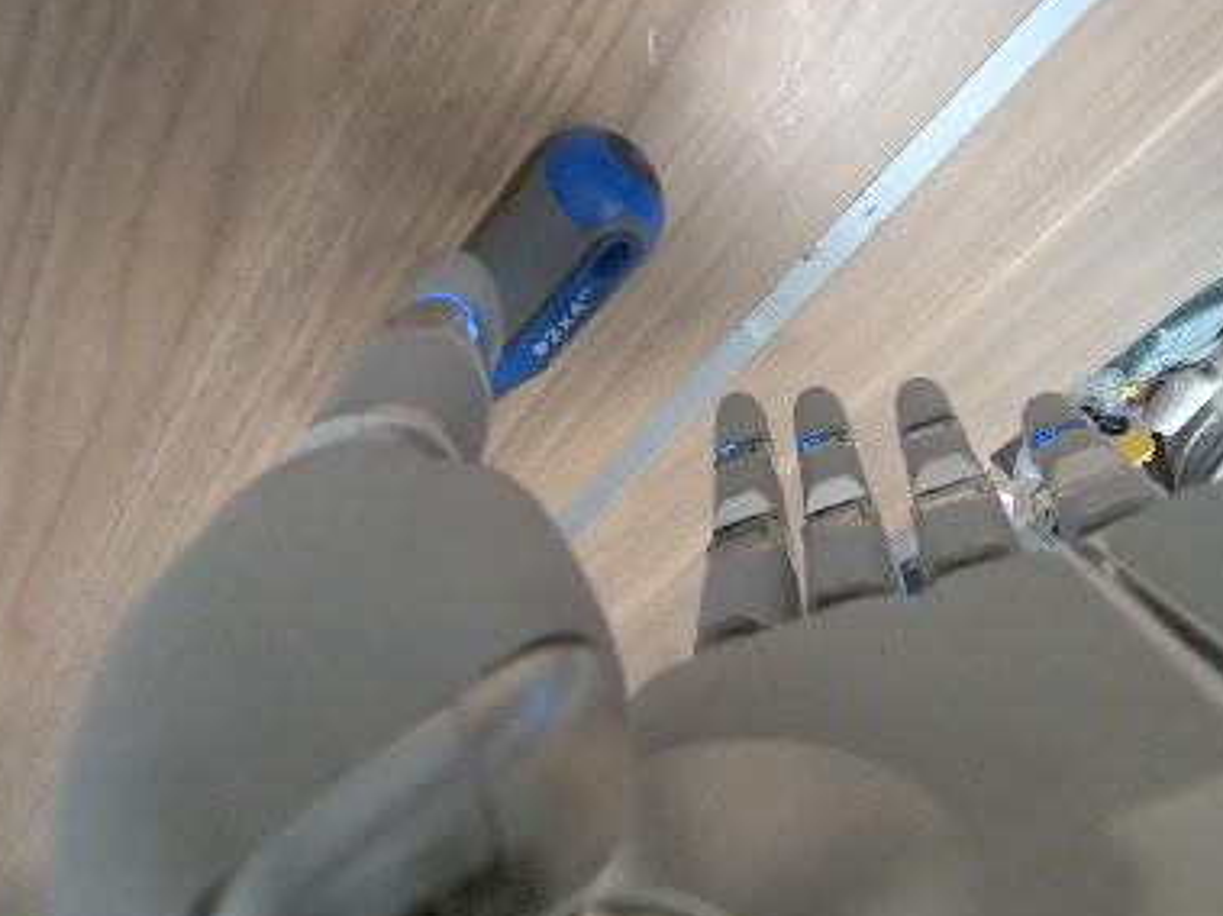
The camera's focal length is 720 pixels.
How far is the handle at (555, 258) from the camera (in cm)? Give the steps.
Actual size ≈ 3.3 cm
Opposite edges: (496, 203), (602, 302)
Size in pixels = √((602 − 496)² + (302 − 203)²) = 145 px
Distance = focal length × actual size / size in pixels = 720 × 3.3 / 145 = 16.4 cm
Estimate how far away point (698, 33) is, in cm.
17.2
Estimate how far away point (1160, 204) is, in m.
0.315
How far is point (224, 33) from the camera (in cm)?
13.4
